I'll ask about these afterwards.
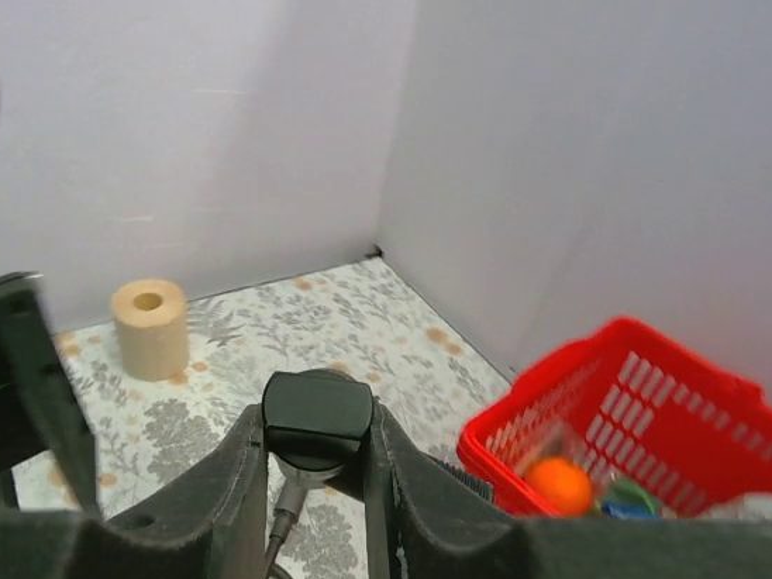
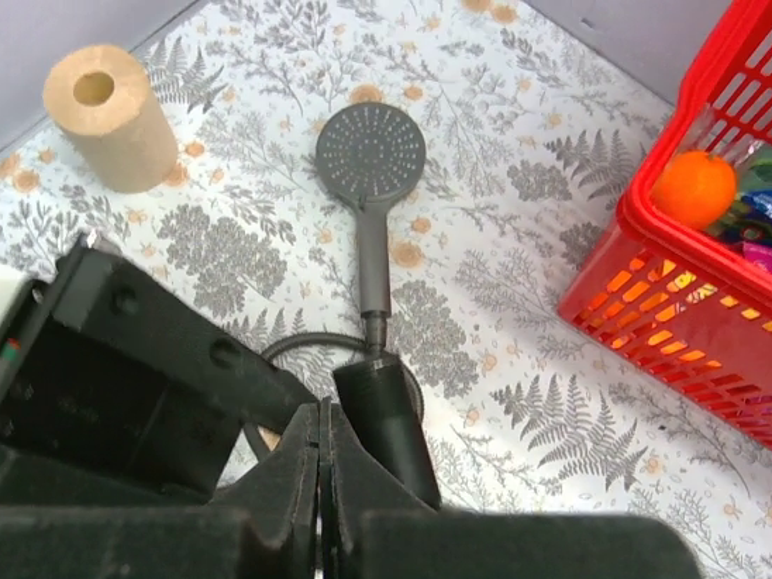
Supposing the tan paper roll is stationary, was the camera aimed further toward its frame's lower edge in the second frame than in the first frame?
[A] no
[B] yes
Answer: B
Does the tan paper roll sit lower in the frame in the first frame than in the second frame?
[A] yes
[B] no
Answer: A
